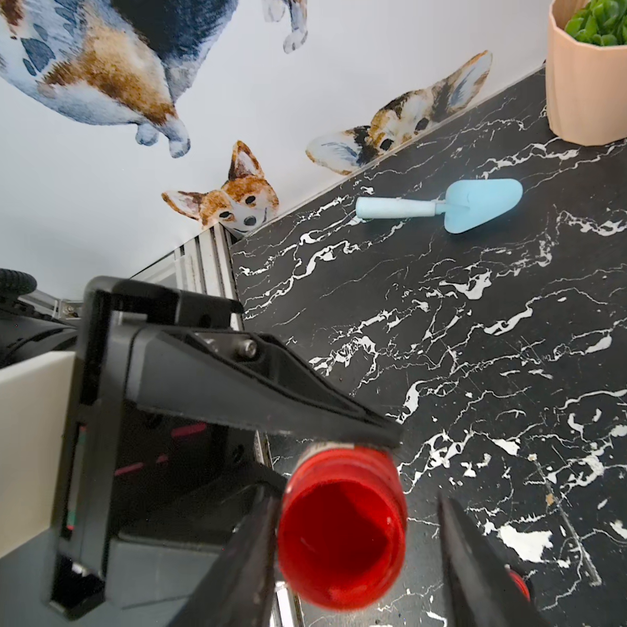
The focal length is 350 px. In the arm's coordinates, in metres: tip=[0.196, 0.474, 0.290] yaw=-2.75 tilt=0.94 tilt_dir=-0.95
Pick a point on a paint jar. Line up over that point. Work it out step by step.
Paint jar: pixel (341, 537)
Going straight down, the gripper lands at: (360, 518)
Error right in the picture ≈ -0.005 m
Error up in the picture ≈ -0.004 m
Picture right, in the arm's axes = (cos(yaw), sin(yaw)) = (cos(-2.75), sin(-2.75)) = (-0.924, -0.382)
Picture up, in the arm's axes = (-sin(yaw), cos(yaw)) = (0.382, -0.924)
Move = error right * picture right + error up * picture up = -0.005 * (-0.924, -0.382) + (-0.004) * (0.382, -0.924) = (0.003, 0.006) m
New position = tip + move = (0.196, 0.474) + (0.003, 0.006) = (0.199, 0.480) m
Distance to move = sqrt(0.003^2 + 0.006^2) = 0.007 m
Already lined up (within 0.02 m)? 0.007 < 0.02, so yes
